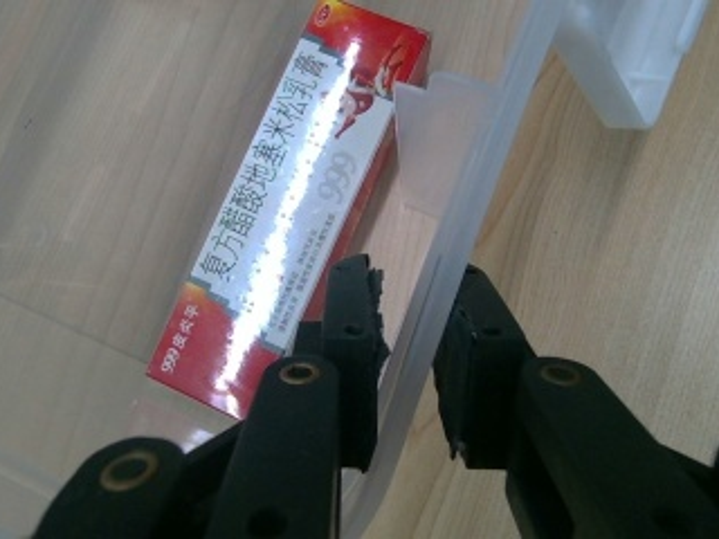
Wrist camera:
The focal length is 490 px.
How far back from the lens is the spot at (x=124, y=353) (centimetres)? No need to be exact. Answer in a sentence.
The depth is 19 cm.
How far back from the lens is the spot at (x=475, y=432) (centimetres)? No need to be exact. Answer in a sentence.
The depth is 8 cm.
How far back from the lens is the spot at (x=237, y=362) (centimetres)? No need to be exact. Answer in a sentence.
The depth is 15 cm.
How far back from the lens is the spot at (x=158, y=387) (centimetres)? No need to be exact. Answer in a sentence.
The depth is 18 cm.
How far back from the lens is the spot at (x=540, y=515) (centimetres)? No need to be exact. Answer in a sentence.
The depth is 7 cm.
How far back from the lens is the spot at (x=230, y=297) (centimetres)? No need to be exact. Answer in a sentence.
The depth is 16 cm.
